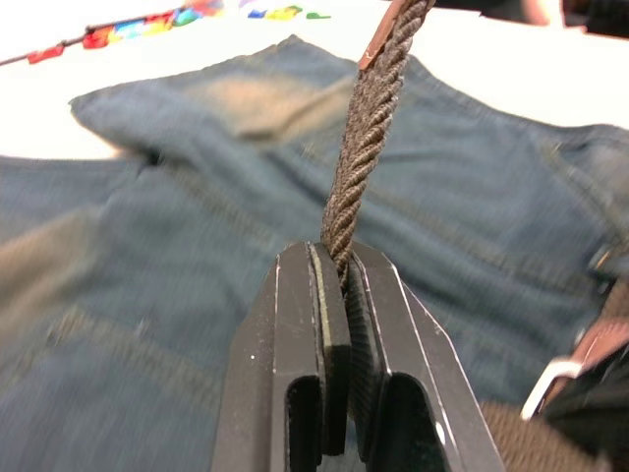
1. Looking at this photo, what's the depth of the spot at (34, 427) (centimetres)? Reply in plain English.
Its depth is about 16.5 cm.
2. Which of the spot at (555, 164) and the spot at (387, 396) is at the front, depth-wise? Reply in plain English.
That's the spot at (387, 396).
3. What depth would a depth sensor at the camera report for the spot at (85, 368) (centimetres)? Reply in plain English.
It's about 18.3 cm away.
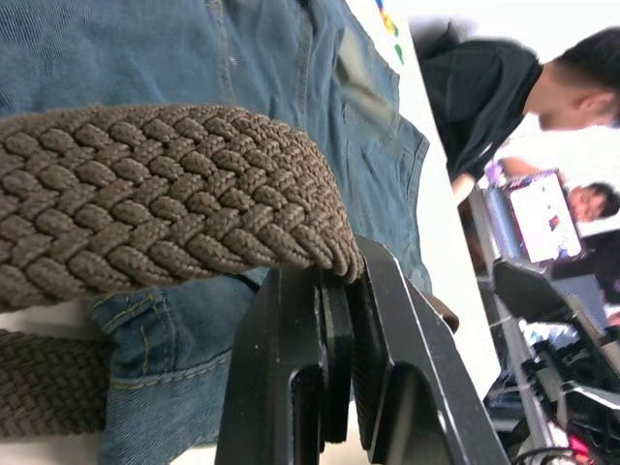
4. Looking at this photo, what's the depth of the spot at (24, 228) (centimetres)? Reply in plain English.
Its depth is about 5.5 cm.
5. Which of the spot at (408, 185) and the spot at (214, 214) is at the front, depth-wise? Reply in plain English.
That's the spot at (214, 214).
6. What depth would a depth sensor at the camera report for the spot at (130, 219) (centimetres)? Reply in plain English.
It's about 5.7 cm away.
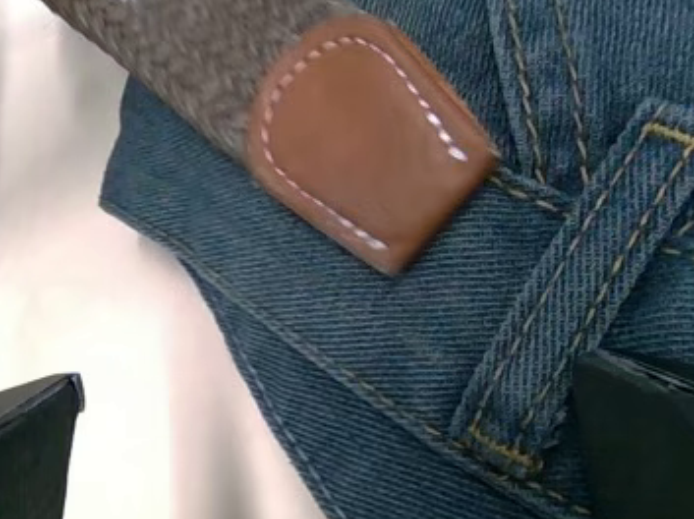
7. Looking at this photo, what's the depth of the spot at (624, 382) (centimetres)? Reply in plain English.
Its depth is about 8.1 cm.
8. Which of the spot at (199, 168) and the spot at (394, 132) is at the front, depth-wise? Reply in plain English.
That's the spot at (394, 132).
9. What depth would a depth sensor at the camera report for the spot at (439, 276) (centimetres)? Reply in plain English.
It's about 11.0 cm away.
